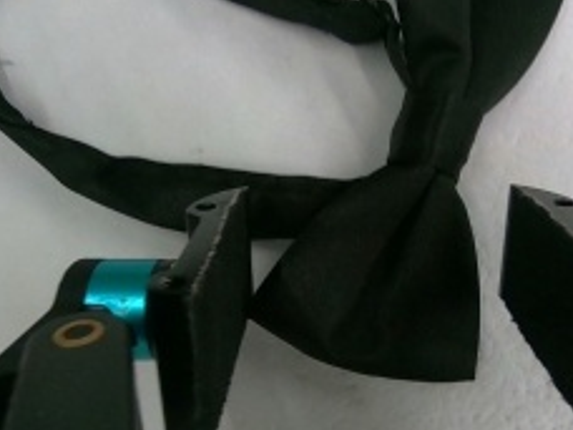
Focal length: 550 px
From the viewpoint of this photo, the spot at <131, 169> is 119 millimetres away.
The distance of the spot at <400, 106> from the spot at <418, 353> is about 53 millimetres.
Relative to the camera, the spot at <539, 134> sits at a depth of 117 millimetres.
Looking through the camera, the spot at <418, 353> is about 104 millimetres away.
Along the camera's viewing axis, the spot at <526, 245> is 86 millimetres out.
The distance from the camera to the spot at <400, 106> comes out to 120 millimetres.
The photo places the spot at <277, 194> at a depth of 107 millimetres.
